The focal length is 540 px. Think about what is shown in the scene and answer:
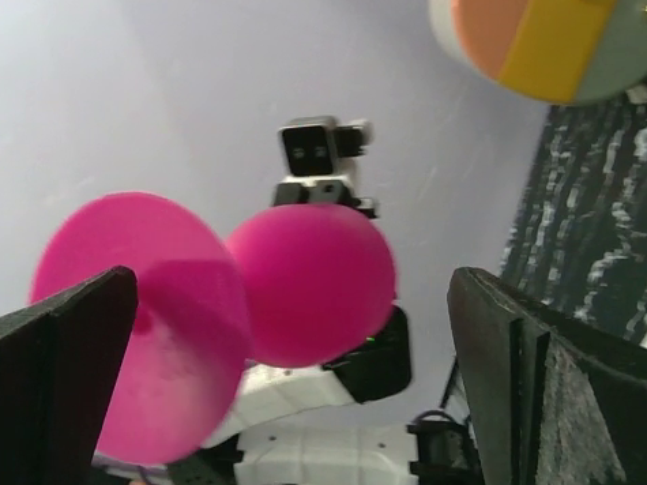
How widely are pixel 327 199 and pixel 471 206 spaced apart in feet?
1.83

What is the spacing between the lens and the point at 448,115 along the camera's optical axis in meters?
0.84

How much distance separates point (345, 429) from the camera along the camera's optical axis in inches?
23.72

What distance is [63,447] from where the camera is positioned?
10.5 cm

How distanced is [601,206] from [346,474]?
0.42 meters

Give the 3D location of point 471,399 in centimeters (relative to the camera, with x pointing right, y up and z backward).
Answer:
(3.6, -3.8, -13.0)

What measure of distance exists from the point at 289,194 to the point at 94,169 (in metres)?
0.58

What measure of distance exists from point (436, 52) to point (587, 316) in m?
0.46

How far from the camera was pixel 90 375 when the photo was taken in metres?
0.12

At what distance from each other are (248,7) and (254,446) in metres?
0.62

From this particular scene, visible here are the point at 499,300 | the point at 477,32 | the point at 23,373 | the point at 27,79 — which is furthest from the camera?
the point at 27,79

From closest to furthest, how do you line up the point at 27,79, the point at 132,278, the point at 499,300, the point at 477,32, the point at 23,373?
1. the point at 23,373
2. the point at 499,300
3. the point at 132,278
4. the point at 477,32
5. the point at 27,79

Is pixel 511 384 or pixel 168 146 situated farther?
pixel 168 146

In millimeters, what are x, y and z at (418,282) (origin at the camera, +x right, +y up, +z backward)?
(156, -65, -884)

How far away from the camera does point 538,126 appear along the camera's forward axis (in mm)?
829

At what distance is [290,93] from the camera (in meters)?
0.83

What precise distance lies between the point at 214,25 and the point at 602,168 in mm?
586

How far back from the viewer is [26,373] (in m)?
0.09

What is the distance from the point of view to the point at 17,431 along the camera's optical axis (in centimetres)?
8.8

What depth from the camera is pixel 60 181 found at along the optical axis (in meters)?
0.84

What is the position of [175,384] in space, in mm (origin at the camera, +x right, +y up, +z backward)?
(-40, -38, -145)

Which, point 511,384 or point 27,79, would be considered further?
point 27,79

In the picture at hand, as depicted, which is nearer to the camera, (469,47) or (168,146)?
(469,47)
